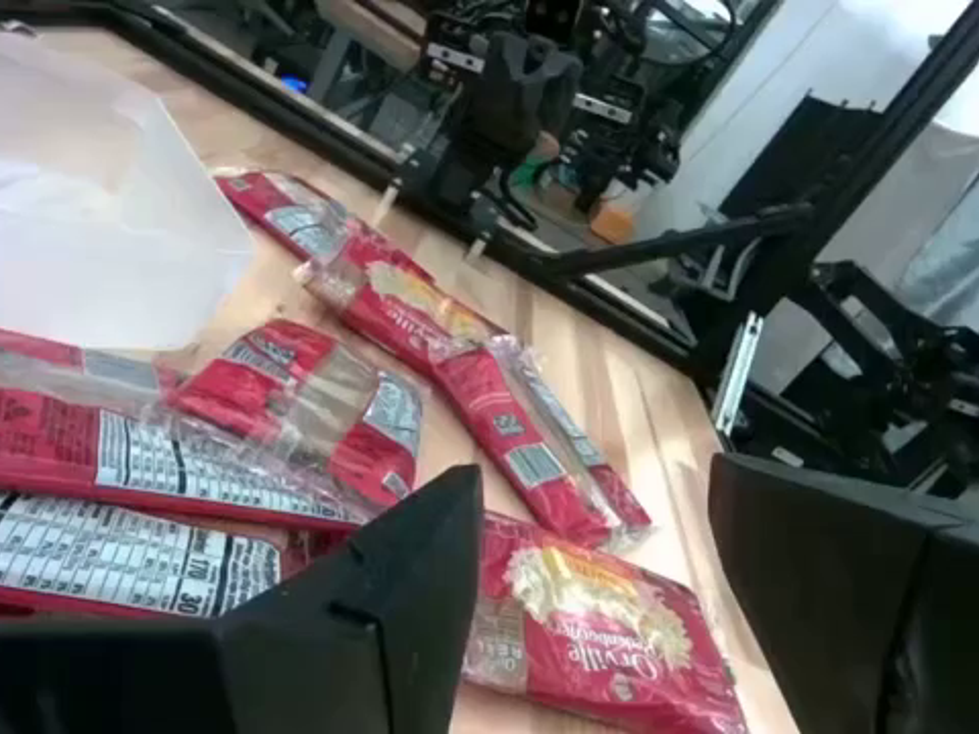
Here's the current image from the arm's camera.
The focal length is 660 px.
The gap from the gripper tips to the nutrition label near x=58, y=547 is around 175 millimeters.
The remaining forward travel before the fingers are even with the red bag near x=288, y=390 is 184 millimeters.
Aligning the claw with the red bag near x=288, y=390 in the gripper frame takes 122 millimeters to the left and 54 millimeters down.
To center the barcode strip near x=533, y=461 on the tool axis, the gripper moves 11 millimeters to the left and 139 millimeters down.
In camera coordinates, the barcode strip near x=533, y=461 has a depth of 418 millimeters.
